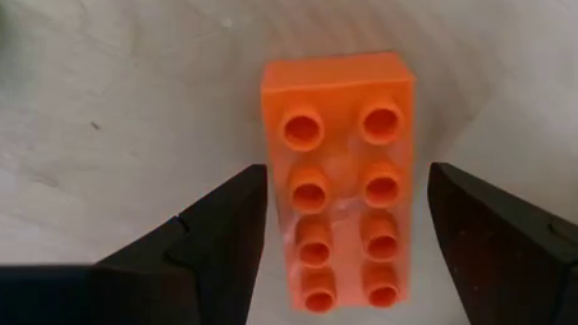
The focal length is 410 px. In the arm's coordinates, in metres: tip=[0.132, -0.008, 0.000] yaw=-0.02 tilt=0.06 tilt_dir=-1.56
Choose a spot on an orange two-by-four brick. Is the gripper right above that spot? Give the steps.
Orange two-by-four brick: pixel (335, 195)
Where the gripper would land: (345, 178)
Offset right in the picture ≈ -0.003 m
Offset up in the picture ≈ 0.003 m
Picture right, in the arm's axes = (cos(yaw), sin(yaw)) = (cos(-0.02), sin(-0.02)) = (1.000, -0.020)
Picture up, in the arm's axes = (-sin(yaw), cos(yaw)) = (0.020, 1.000)
Move = offset right × picture right + offset up × picture up = -0.003 × (1.000, -0.020) + 0.003 × (0.020, 1.000) = (-0.003, 0.003) m
Target = tip + move = (0.132, -0.008) + (-0.003, 0.003) = (0.129, -0.005) m
Length of the move = √((-0.003)² + 0.003²) = 0.004 m
Lined up (within 0.02 m)? 0.004 < 0.02, so yes
